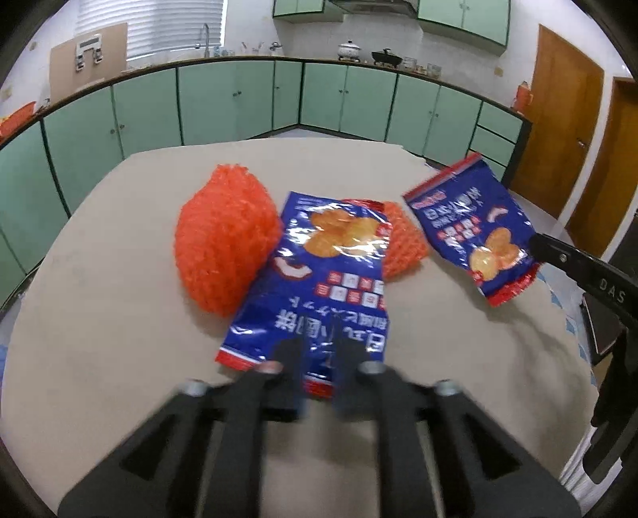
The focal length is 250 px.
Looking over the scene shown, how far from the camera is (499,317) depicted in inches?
6.25

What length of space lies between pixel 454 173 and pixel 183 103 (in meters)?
1.68

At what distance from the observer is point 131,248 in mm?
177

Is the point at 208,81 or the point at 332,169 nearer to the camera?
the point at 332,169

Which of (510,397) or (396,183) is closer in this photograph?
(510,397)

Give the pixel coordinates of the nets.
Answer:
[223,243]

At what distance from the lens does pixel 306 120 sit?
7.523ft

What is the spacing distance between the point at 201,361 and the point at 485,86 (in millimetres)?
2890

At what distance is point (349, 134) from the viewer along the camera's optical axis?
2.17 m

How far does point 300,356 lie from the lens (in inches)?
3.56

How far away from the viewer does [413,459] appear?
42mm

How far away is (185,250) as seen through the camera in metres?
0.12

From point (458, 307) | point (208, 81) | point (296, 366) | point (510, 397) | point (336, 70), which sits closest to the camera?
point (296, 366)

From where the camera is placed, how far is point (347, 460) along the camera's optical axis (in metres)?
0.09

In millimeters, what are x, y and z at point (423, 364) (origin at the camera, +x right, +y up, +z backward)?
(62, -62, -131)

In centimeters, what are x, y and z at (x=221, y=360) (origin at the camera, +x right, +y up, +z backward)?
(-5.2, -5.1, -11.5)

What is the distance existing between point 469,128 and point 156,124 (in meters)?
2.31

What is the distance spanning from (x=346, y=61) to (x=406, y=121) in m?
0.82

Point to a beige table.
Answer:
(99, 318)
